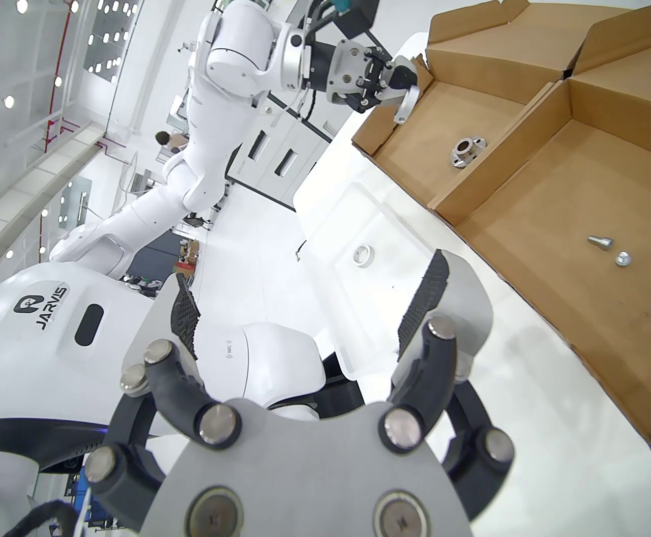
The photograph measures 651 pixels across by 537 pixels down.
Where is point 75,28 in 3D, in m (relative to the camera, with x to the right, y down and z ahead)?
(-4.091, -4.076, 3.753)

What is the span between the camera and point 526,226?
0.295 meters

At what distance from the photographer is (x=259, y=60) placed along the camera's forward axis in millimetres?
315

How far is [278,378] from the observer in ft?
1.582

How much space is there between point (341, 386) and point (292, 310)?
1479 millimetres

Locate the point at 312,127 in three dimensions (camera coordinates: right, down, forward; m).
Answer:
(0.004, -0.532, 0.967)

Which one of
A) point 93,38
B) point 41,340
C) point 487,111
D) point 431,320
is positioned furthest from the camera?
point 93,38

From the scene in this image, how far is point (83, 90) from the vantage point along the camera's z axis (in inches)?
182.81

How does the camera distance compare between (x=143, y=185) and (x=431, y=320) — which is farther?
(x=143, y=185)

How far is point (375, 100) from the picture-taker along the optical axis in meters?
0.324

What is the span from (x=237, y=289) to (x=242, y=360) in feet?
9.111

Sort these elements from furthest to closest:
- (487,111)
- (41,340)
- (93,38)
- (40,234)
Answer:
1. (40,234)
2. (93,38)
3. (487,111)
4. (41,340)

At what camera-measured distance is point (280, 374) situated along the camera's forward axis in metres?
0.489

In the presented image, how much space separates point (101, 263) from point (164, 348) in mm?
516

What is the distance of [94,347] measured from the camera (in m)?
0.335

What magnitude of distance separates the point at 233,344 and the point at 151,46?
608.0cm

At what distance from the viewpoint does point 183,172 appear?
1.536 ft

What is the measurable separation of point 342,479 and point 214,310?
3724 millimetres

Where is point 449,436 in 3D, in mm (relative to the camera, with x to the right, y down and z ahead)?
(178, 224, 293)

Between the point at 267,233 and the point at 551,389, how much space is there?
2825mm

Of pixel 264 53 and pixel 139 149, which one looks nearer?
pixel 264 53

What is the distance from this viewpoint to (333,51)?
29.9cm

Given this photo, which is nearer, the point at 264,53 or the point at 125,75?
the point at 264,53
